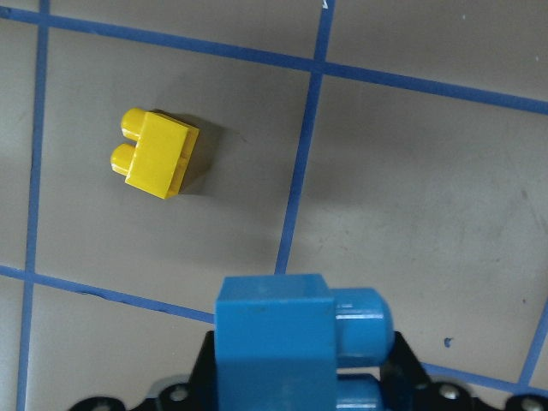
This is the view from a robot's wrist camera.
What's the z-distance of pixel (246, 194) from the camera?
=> 0.354m
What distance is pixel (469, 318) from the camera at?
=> 0.354m
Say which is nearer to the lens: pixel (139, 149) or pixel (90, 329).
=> pixel (139, 149)
